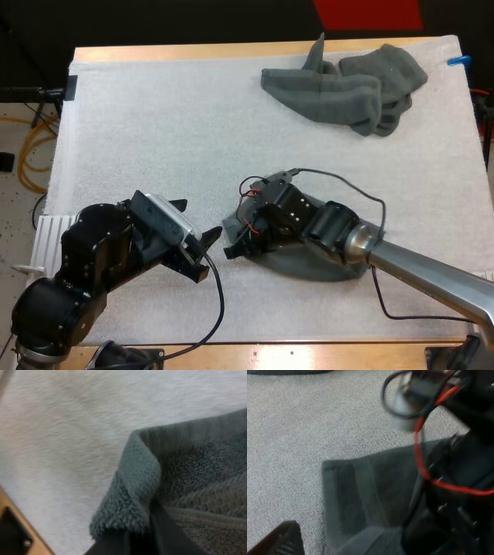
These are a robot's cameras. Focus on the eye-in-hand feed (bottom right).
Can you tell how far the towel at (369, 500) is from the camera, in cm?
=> The depth is 41.7 cm.
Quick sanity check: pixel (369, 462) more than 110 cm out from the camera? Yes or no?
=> no
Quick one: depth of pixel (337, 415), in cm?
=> Around 49.9 cm.
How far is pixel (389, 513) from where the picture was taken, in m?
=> Approximately 0.409 m.
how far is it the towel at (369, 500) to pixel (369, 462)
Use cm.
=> Roughly 5.7 cm in a straight line.
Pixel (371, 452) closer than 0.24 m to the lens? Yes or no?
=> no
